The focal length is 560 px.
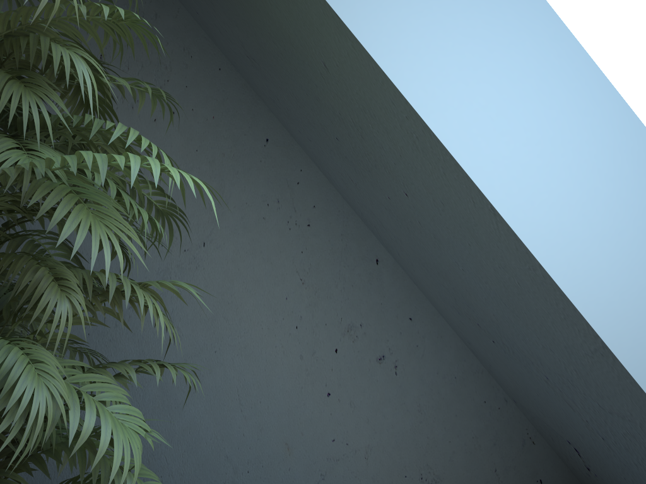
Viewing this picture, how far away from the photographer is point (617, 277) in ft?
3.45

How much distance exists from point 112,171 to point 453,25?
80cm

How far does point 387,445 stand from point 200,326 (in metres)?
0.83

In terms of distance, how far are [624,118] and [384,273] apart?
1.19m

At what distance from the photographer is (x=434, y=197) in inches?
49.8

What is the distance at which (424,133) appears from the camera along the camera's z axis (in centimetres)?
106

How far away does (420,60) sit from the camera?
1.02 metres

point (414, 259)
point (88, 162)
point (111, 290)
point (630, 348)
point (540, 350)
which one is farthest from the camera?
point (414, 259)

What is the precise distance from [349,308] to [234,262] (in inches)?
18.3

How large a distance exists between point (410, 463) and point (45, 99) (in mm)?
1804

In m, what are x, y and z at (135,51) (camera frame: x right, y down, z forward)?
(-0.69, -0.70, 2.05)

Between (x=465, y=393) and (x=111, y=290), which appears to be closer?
(x=111, y=290)

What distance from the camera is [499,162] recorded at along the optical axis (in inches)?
40.6

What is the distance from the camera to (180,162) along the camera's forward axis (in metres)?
2.06

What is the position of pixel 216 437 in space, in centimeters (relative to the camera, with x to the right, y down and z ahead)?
(-39, 72, 205)

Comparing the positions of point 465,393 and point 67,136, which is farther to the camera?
point 465,393

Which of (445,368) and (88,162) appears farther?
(445,368)

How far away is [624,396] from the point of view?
1156 millimetres

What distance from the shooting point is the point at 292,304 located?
2097 millimetres

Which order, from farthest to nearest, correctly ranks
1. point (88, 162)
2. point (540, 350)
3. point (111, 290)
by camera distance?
point (540, 350) → point (111, 290) → point (88, 162)

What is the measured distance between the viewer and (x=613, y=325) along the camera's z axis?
1.05 metres

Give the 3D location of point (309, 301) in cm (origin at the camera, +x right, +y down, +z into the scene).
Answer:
(-5, 22, 210)

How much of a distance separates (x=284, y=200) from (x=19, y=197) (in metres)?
1.25
